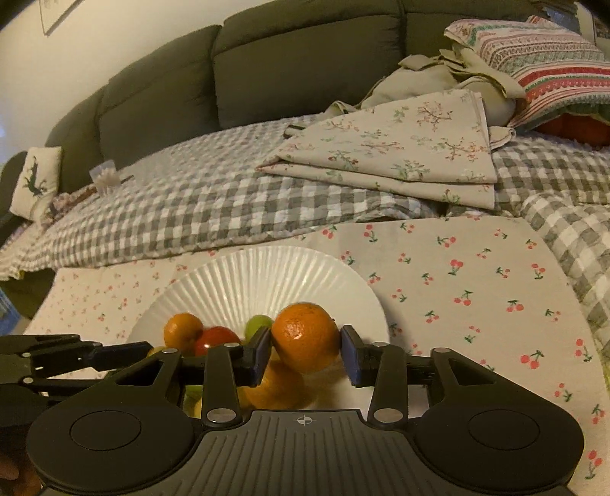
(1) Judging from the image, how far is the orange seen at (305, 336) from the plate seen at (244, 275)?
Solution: It's about 14.7 centimeters.
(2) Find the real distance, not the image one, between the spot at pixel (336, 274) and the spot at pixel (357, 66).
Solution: It comes to 64.8 centimeters.
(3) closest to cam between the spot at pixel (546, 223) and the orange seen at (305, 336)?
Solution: The orange seen at (305, 336) sits closer.
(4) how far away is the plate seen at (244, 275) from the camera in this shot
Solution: Somewhere near 25.6 centimeters.
